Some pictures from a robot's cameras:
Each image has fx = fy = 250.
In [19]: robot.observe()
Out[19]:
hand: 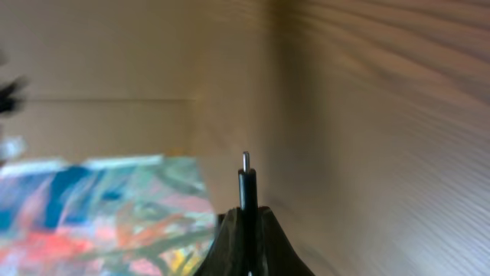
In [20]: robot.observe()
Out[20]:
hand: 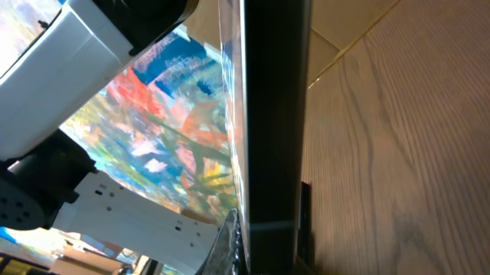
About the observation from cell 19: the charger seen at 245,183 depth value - 0.090 metres
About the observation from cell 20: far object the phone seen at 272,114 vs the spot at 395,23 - the spot at 395,23
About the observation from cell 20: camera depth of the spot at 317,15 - 0.621 metres
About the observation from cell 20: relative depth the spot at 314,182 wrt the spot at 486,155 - 0.246 metres
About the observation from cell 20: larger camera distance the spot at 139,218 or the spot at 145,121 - the spot at 145,121
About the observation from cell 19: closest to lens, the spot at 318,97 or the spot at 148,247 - the spot at 318,97
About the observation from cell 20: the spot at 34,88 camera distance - 0.201 metres
